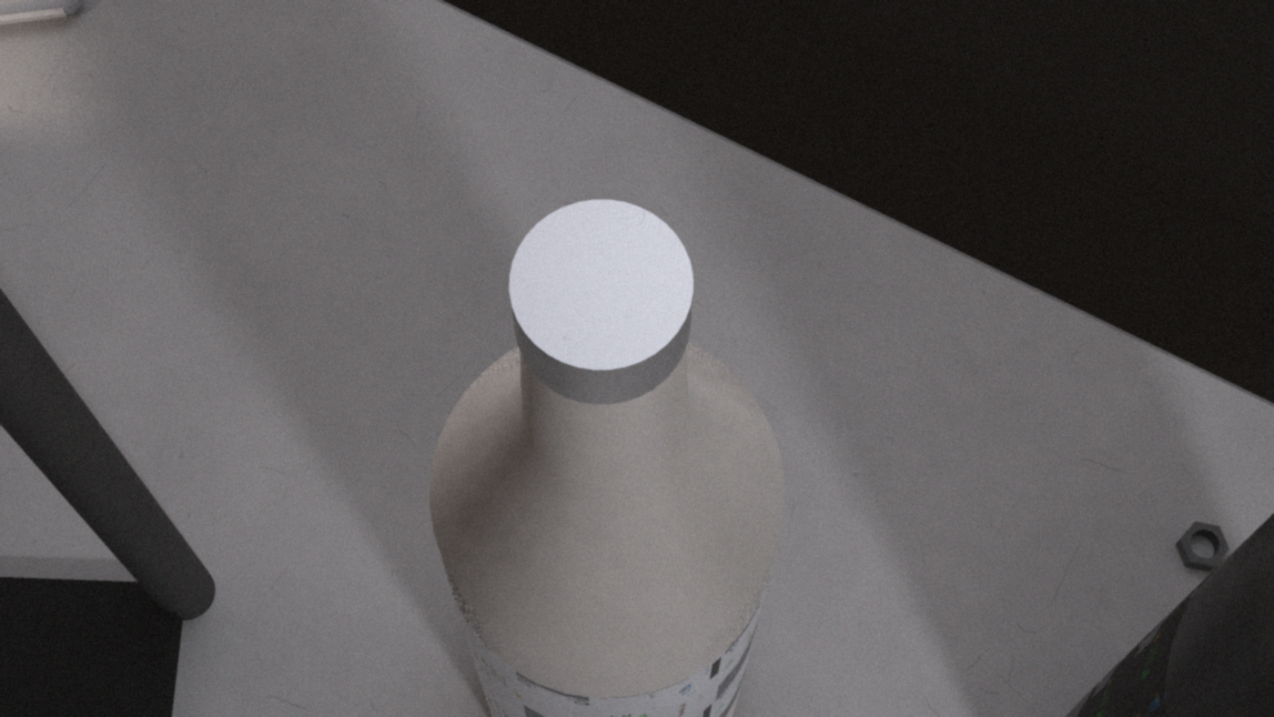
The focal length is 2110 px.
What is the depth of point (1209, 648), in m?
0.43
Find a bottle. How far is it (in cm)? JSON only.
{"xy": [607, 487], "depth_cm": 39.5}
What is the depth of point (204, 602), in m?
0.62
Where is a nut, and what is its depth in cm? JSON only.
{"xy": [1212, 536], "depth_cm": 63.6}
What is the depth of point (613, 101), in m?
0.69
